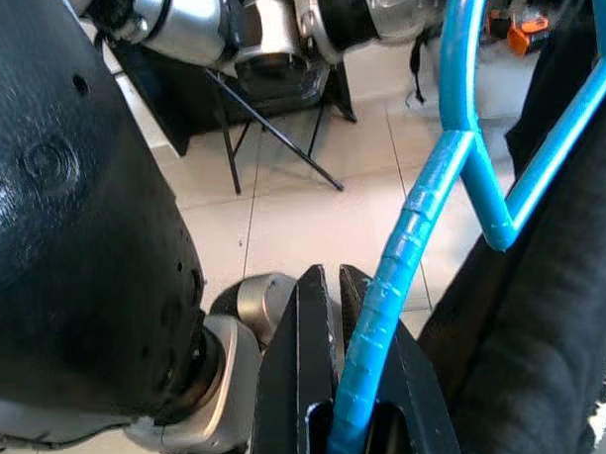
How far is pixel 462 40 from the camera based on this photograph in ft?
0.215

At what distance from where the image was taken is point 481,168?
0.247 feet

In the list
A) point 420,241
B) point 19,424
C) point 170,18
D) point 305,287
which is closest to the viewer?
point 420,241

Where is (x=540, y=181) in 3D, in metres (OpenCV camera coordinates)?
(0.056, -0.011, 0.094)

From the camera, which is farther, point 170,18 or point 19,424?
point 170,18

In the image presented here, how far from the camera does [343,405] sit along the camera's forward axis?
0.063 metres

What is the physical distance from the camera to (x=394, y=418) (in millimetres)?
64

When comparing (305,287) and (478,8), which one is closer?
(478,8)

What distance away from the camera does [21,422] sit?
197mm

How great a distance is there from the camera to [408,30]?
0.951 feet

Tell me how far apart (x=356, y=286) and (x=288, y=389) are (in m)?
0.028

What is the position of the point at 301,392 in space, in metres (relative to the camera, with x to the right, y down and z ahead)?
(0.000, 0.027, 0.065)

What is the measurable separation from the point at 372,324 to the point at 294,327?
0.020 meters

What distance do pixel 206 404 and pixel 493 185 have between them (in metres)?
0.334

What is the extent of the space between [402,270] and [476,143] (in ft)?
0.091

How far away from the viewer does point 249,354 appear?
0.398 m

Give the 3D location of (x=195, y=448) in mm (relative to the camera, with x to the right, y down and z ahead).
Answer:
(-92, 189, 337)

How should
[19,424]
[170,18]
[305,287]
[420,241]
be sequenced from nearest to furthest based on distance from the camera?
1. [420,241]
2. [305,287]
3. [19,424]
4. [170,18]

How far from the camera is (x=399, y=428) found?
63 mm

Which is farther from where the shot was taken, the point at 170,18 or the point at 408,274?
the point at 170,18

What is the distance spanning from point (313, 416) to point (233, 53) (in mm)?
316

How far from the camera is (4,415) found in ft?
0.615

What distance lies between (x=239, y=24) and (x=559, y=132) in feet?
0.909
